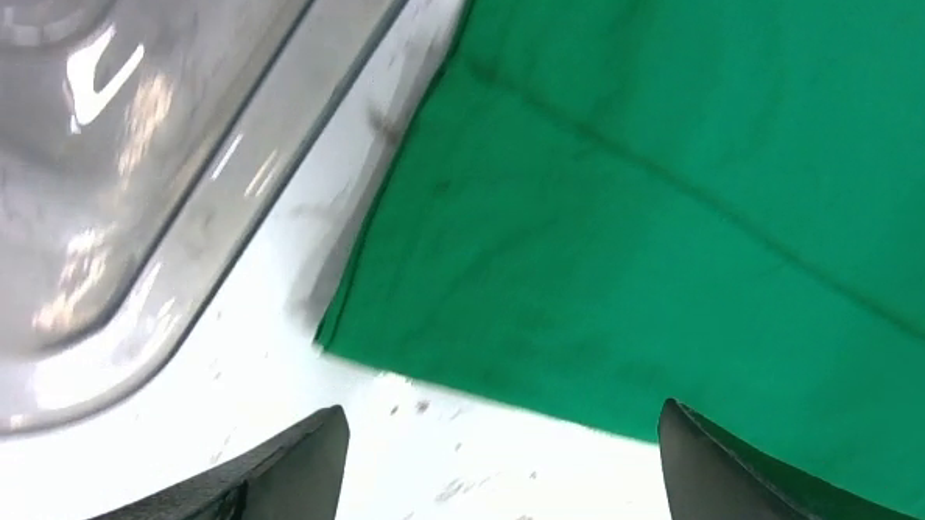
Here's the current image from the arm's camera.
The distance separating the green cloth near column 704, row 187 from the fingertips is 0.17 meters.
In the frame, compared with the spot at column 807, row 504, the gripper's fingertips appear higher.
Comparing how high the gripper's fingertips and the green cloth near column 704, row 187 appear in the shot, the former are lower.
